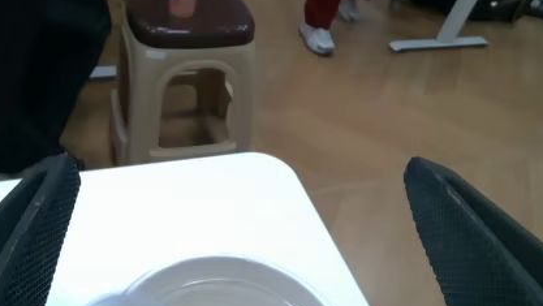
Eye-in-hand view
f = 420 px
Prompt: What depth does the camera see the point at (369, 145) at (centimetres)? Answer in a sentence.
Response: The distance between the lens and the point at (369, 145) is 154 cm.

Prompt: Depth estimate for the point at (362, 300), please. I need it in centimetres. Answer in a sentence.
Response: Looking through the camera, the point at (362, 300) is about 24 cm away.

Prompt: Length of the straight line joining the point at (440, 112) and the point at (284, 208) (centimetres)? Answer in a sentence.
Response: The vector from the point at (440, 112) to the point at (284, 208) has a length of 166 cm.

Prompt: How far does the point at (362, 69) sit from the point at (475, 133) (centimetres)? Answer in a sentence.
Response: The segment joining the point at (475, 133) and the point at (362, 69) has a length of 51 cm.

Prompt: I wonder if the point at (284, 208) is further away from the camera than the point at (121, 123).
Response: No

